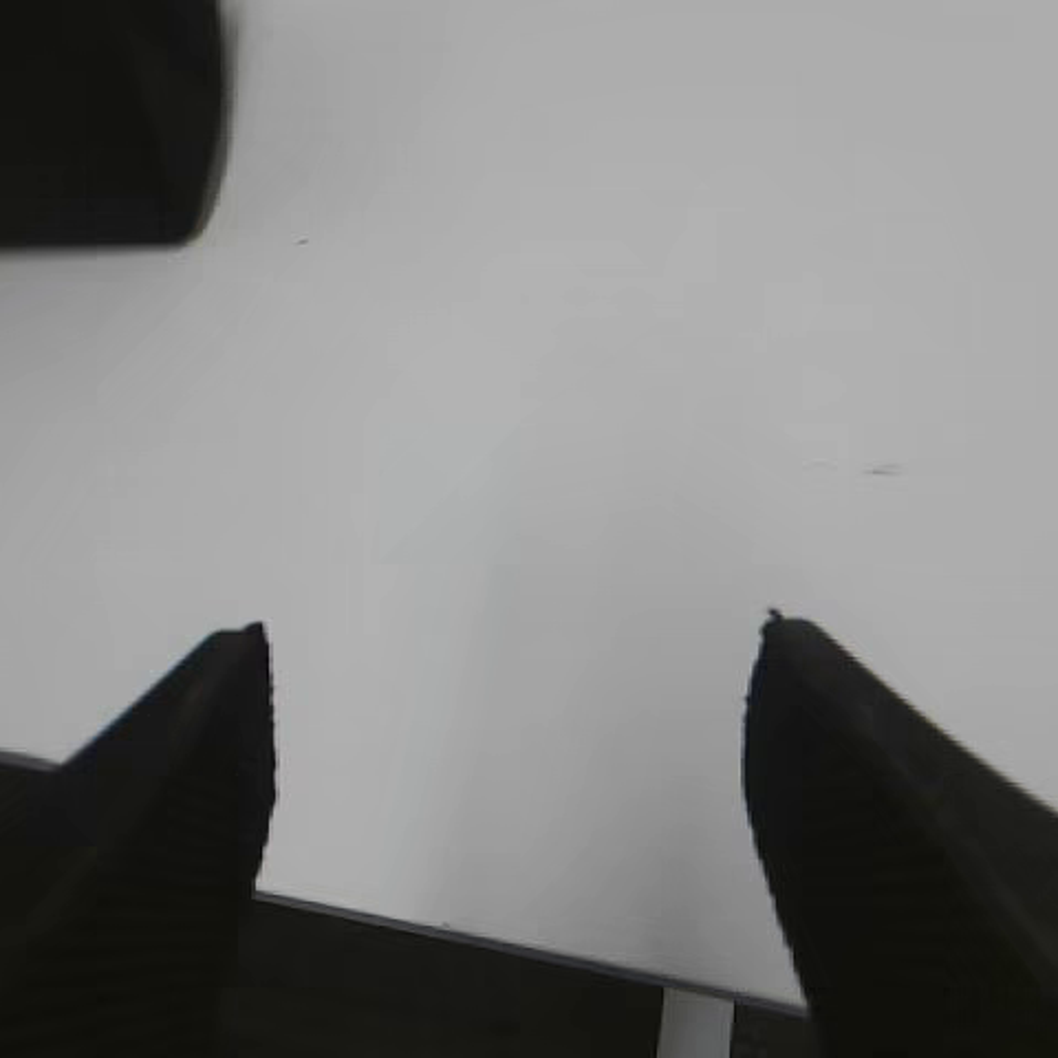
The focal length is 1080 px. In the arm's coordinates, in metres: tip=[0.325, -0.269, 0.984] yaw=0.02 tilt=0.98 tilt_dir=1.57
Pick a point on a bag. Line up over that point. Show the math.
Bag: at (14, 111)
Where the gripper would land: (471, 992)
Offset right in the picture ≈ -0.168 m
Offset up in the picture ≈ 0.283 m
Picture right, in the arm's axes = (cos(yaw), sin(yaw)) = (cos(0.02), sin(0.02)) = (1.000, 0.020)
Picture up, in the arm's axes = (-sin(yaw), cos(yaw)) = (-0.020, 1.000)
Move = offset right * picture right + offset up * picture up = -0.168 * (1.000, 0.020) + 0.283 * (-0.020, 1.000) = (-0.174, 0.280) m
Target = tip + move = (0.325, -0.269) + (-0.174, 0.280) = (0.151, 0.011) m
Length of the move = sqrt((-0.174)^2 + 0.280^2) = 0.330 m
Lined up already (within 0.02 m)? 0.330 >= 0.02, so no
